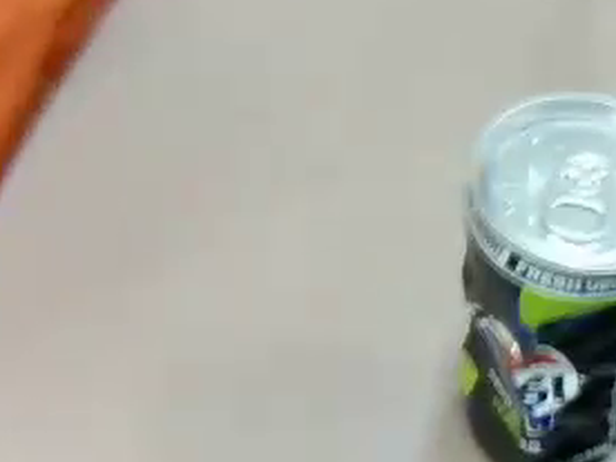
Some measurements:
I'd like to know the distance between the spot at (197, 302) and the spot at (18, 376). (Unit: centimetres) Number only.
8.4

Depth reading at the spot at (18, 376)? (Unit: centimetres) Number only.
32.6

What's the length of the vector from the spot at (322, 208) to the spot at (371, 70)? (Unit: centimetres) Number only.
8.1

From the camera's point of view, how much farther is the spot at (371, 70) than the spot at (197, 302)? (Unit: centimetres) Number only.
5.2

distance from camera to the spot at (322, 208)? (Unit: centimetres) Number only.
34.3

